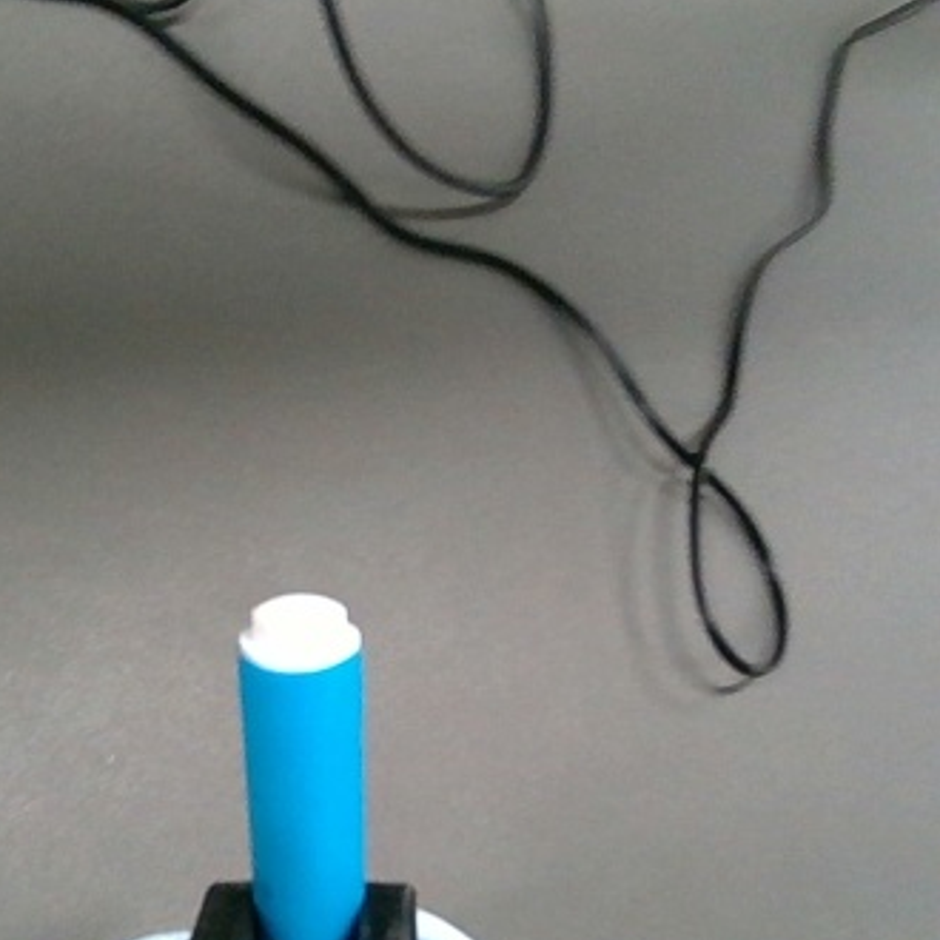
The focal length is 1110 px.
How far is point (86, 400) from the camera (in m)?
0.294
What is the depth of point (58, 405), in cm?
29.1
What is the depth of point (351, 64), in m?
0.366
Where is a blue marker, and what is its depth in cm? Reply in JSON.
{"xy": [303, 645], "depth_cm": 12.9}
